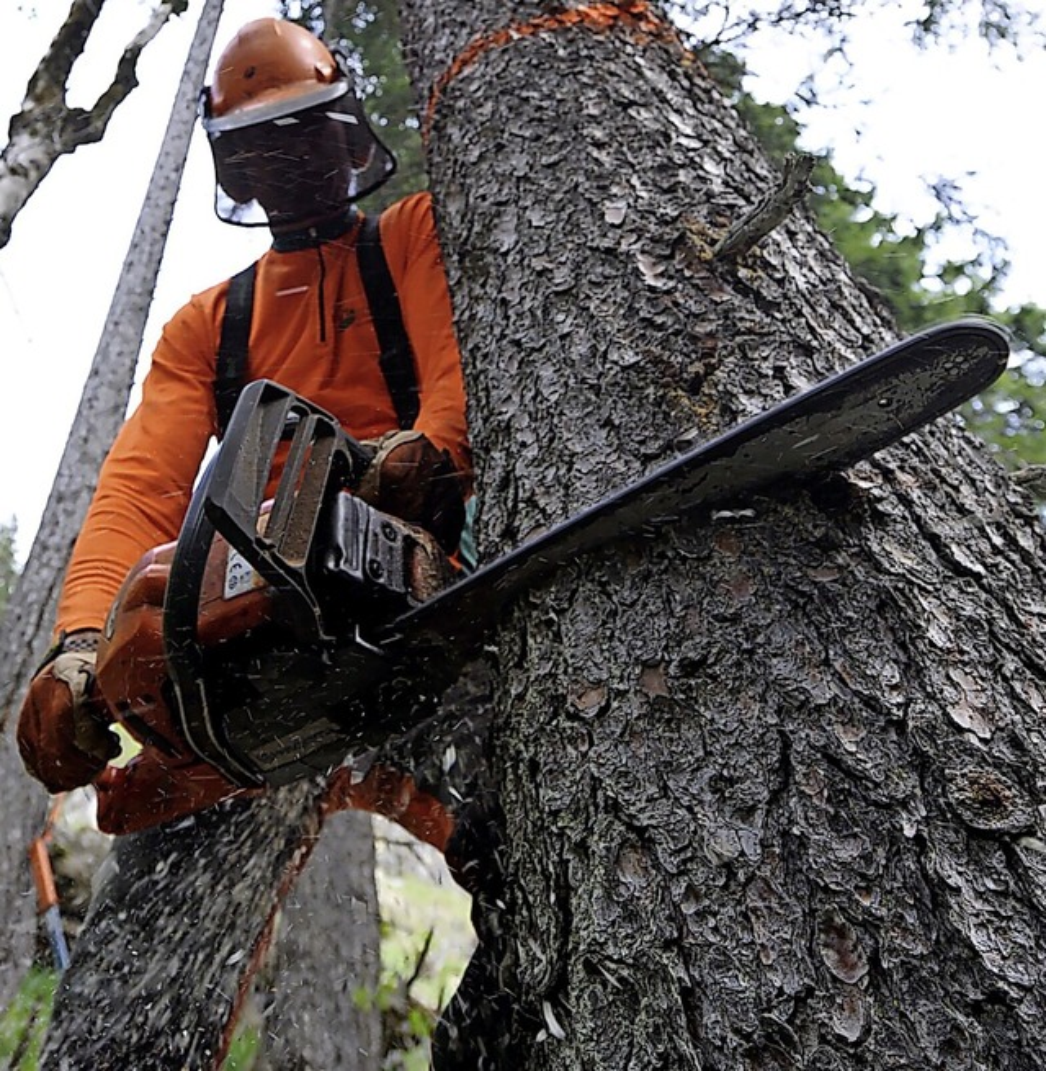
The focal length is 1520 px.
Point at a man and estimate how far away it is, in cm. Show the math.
Pixel: (293, 345)
Endpoints: (77, 784), (358, 103)
Size in pixels = √((358 − 77)² + (784 − 103)²) = 737 px
Actual size ≈ 92.6 cm
Distance = focal length × actual size ÷ size in pixels = 1520 × 92.6 ÷ 737 = 191.0 cm
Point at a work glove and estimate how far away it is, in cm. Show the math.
Pixel: (66, 718)
Endpoints: (62, 790), (71, 635)
Size in pixels = √((71 − 62)² + (790 − 635)²) = 155 px
Actual size ≈ 15.8 cm
Distance = focal length × actual size ÷ size in pixels = 1520 × 15.8 ÷ 155 = 154.9 cm
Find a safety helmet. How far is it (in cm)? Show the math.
Pixel: (288, 128)
Endpoints: (252, 22), (316, 215)
Size in pixels = √((316 − 252)² + (215 − 22)²) = 203 px
Actual size ≈ 26.4 cm
Distance = focal length × actual size ÷ size in pixels = 1520 × 26.4 ÷ 203 = 197.7 cm
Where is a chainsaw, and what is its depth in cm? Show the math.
Pixel: (384, 600)
Endpoints: (103, 692), (1005, 345)
Size in pixels = √((1005 − 103)² + (692 − 345)²) = 966 px
Actual size ≈ 87.0 cm
Distance = focal length × actual size ÷ size in pixels = 1520 × 87.0 ÷ 966 = 136.9 cm
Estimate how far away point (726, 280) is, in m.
1.372
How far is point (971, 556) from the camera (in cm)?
122.3
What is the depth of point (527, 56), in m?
1.661
